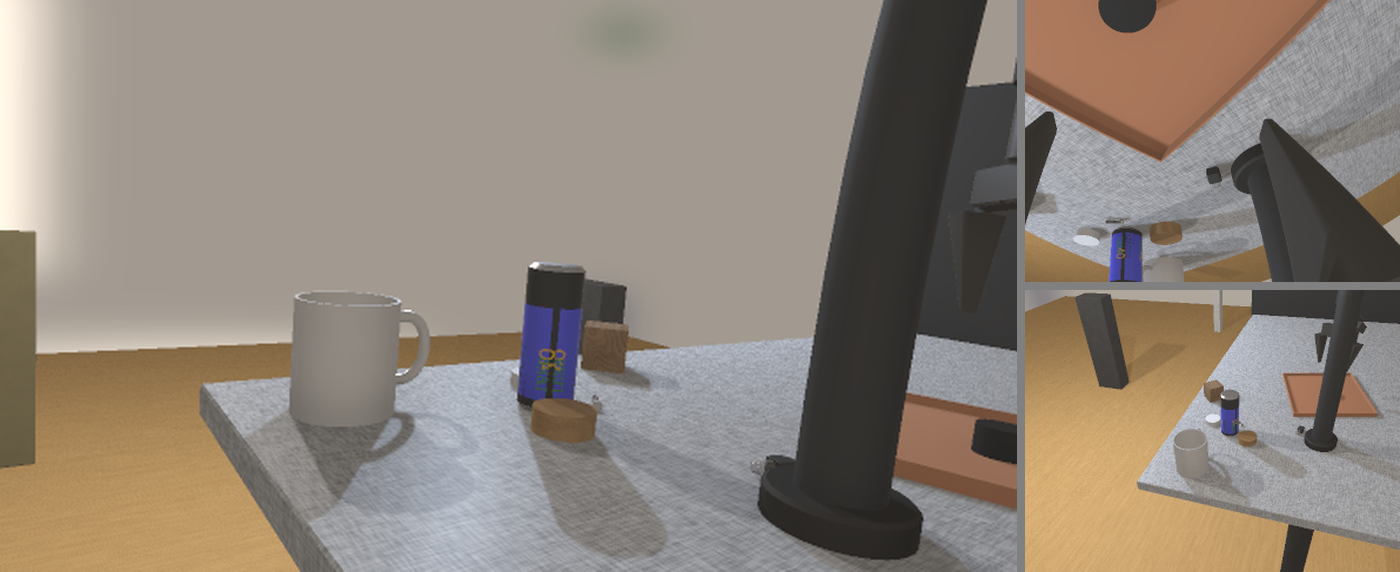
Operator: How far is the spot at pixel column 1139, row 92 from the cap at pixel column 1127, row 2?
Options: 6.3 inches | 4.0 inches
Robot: 4.0 inches
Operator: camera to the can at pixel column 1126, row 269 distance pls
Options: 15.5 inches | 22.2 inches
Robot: 15.5 inches
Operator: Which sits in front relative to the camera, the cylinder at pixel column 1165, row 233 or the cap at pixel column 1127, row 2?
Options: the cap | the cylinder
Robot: the cap
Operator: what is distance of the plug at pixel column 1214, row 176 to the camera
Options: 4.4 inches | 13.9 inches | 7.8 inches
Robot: 13.9 inches
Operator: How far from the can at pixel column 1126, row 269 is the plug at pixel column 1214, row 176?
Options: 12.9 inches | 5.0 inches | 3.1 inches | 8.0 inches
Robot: 8.0 inches
